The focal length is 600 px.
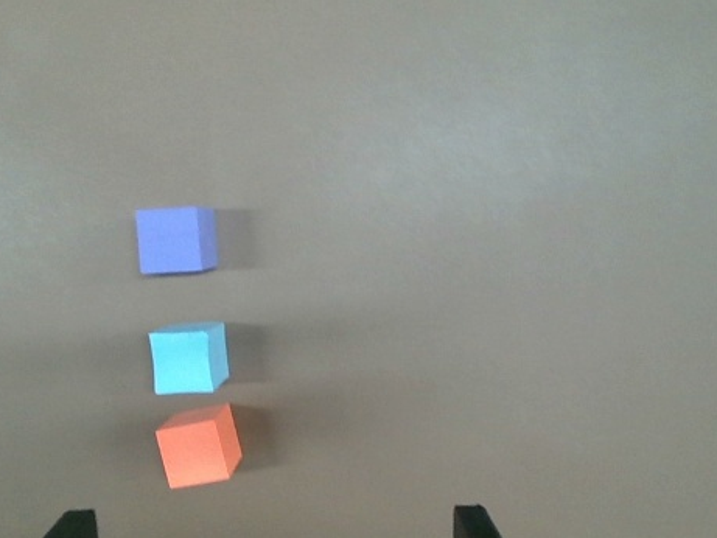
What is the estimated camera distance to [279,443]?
0.64 meters

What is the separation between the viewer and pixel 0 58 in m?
0.60

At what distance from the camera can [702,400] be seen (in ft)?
2.03

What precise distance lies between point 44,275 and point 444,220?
427mm

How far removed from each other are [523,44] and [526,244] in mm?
191

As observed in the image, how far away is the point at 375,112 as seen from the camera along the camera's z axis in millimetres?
602

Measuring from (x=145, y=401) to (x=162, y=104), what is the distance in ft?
1.03

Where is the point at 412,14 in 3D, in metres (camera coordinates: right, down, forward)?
(0.051, -0.244, 0.593)

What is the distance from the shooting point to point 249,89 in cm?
60.3

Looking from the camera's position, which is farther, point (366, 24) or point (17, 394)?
point (17, 394)

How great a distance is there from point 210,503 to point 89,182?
14.56 inches

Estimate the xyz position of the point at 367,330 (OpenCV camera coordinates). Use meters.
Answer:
(0.009, 0.064, 0.621)

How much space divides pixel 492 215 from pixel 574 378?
0.19m

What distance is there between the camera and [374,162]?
607 millimetres

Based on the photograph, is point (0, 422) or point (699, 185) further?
point (0, 422)

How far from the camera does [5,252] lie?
62.4cm

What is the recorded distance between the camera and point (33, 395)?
63.7 cm

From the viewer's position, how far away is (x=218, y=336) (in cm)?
60.0

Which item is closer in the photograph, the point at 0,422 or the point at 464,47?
the point at 464,47

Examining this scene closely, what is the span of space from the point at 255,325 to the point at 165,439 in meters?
0.14

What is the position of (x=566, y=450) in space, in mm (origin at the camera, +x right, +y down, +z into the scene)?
(214, 187, 626)
